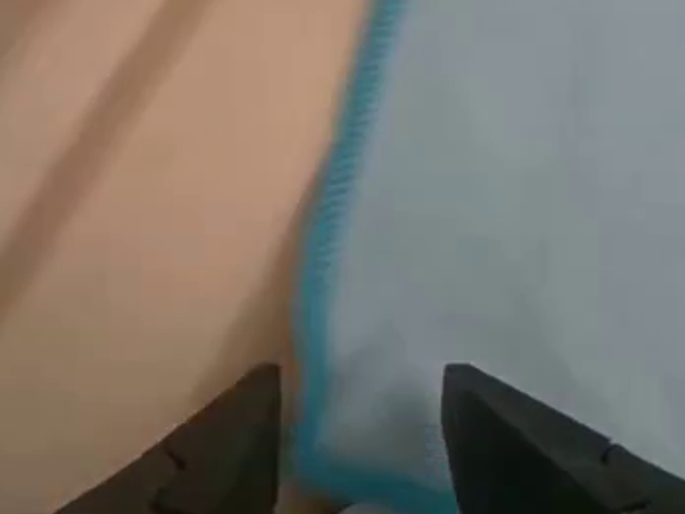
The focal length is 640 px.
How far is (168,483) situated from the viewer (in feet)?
0.203

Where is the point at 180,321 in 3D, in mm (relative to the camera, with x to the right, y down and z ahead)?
(-30, 12, 114)

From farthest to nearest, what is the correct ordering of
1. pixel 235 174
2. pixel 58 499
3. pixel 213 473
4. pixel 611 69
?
pixel 611 69 > pixel 235 174 > pixel 58 499 > pixel 213 473

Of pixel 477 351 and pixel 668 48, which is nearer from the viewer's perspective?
pixel 477 351

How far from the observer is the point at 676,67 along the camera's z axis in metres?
0.152

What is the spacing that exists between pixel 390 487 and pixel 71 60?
0.101 m

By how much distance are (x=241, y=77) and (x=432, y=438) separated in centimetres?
8.0

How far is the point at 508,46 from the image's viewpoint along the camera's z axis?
0.144 m

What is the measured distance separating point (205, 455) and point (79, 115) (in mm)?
79

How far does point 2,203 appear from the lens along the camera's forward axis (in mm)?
113

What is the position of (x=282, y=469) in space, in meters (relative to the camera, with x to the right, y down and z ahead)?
(-0.011, 0.038, 0.112)

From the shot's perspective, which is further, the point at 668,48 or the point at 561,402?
the point at 668,48

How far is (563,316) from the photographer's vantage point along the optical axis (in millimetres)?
131

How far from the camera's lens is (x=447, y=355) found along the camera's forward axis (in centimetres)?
12.4

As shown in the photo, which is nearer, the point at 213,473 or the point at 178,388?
the point at 213,473

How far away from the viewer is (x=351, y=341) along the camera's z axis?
0.395 ft

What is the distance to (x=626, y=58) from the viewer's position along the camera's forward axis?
150mm

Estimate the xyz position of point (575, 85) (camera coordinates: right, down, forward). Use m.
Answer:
(0.051, -0.038, 0.145)

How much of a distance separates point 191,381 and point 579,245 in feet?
0.274

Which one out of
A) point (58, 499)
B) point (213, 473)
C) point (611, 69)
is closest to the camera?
point (213, 473)

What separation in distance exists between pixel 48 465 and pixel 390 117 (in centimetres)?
9.3

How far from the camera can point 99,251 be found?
0.114m

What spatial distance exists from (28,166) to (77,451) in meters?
0.053
